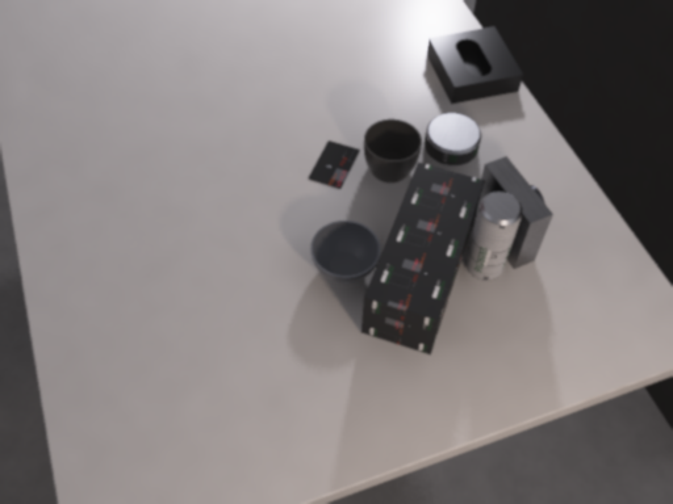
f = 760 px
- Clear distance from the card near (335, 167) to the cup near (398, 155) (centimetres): 2.2
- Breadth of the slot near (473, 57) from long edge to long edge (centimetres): 4.2
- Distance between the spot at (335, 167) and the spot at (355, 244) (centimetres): 15.7
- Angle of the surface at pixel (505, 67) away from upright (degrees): 90
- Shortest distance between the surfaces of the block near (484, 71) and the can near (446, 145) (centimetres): 5.3
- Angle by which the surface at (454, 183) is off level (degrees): 0
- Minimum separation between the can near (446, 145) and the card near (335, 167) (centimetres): 10.0
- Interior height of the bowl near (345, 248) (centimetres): 4.0
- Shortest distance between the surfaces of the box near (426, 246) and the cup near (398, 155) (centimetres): 3.0
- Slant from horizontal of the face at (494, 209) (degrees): 1
